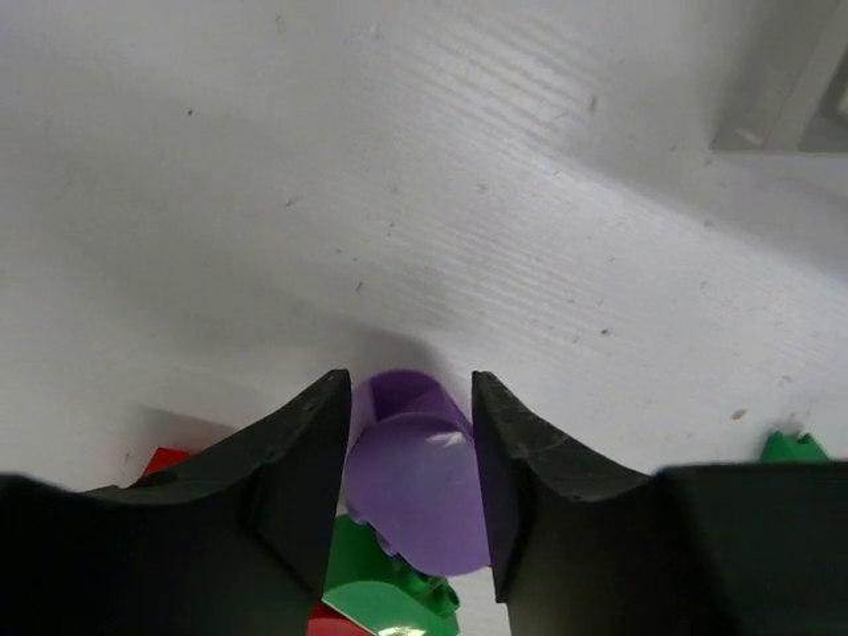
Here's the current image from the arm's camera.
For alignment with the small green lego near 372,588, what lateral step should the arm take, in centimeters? 1.1 cm left, more or less.
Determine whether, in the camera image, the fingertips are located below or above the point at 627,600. The fingertips appear above the point at 627,600 in the camera image.
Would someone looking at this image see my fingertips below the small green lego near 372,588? No.
